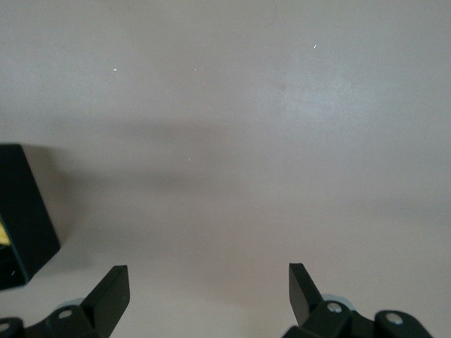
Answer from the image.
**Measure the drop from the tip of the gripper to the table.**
32.9 centimeters.

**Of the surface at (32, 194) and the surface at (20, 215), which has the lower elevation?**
The surface at (32, 194).

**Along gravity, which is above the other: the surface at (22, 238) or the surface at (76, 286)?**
The surface at (22, 238).

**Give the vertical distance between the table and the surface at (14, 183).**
4.9 centimeters.

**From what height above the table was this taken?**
47.5 centimeters.

